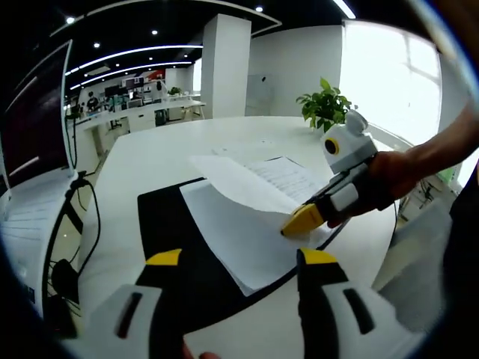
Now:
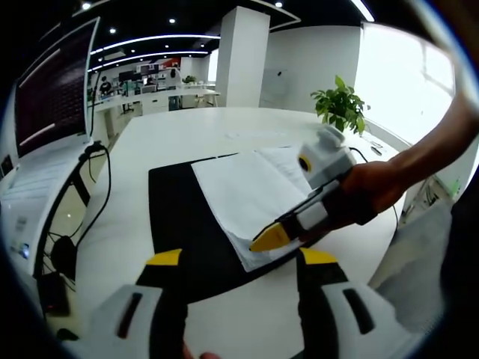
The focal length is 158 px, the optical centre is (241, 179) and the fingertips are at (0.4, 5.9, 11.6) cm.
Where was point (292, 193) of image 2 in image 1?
[290, 205]
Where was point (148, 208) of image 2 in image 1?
[140, 235]
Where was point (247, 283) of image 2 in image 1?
[247, 308]
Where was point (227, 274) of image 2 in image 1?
[226, 300]
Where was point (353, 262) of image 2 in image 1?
[355, 266]
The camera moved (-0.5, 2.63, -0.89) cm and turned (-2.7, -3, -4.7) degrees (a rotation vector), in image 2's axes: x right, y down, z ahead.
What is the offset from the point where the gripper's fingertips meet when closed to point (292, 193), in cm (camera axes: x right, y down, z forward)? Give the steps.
Match in image 1: (290, 205)
Lens distortion: small
Corrected for the turn = (290, 205) rotated by (2.7, 3, 4.7) degrees = (297, 202)
Parallax in y = 202 − 193 = 9 px, too small to triangulate
Estimated depth ≈ 31.7 cm
Right of the camera ≈ 10.7 cm
Down from the camera ≈ 2.9 cm
Offset = (right, down, depth) − fingertips = (10.7, 2.9, 31.7) − (0.4, 5.9, 11.6) = (10.3, -3.0, 20.1) cm
Would closing now pinch that exact spot? no
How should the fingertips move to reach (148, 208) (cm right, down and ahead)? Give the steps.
Match in image 1: (140, 235)
Lens distortion: too large to triangulate
Estimated depth ≈ 25.2 cm
Right of the camera ≈ -17.1 cm
Down from the camera ≈ 5.3 cm
Offset = (right, down, depth) − fingertips = (-17.1, 5.3, 25.2) − (0.4, 5.9, 11.6) = (-17.5, -0.6, 13.6) cm
Would closing now pinch that exact spot? no
